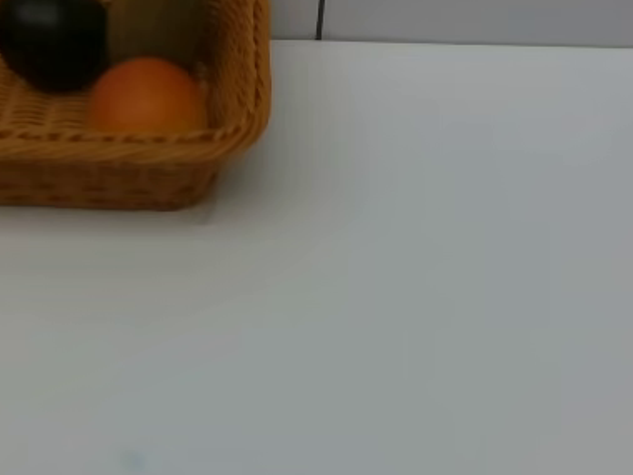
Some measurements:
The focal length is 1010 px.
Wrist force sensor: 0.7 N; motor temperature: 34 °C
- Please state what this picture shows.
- The picture shows part of a brown woven basket holding several rounded, fruit-like items on a largely empty white surface.
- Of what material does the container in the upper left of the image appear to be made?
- The container appears to be made of woven wicker or a similar material.
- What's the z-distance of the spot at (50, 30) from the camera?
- around 0.599 metres
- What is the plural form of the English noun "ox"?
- The plural form of "ox" is "oxen".
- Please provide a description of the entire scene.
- A brown woven basket stands at the upper left of a plain white surface, partly cut off by the edge of the image. It holds an orange round item, a very dark round item and a brownish item, all of which resemble fruit. The remainder of the surface is empty, and a light grey background with a dark vertical line is visible along the top.
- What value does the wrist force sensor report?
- The wrist force sensor reports 0.7 N.
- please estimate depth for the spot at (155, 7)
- around 0.606 metres
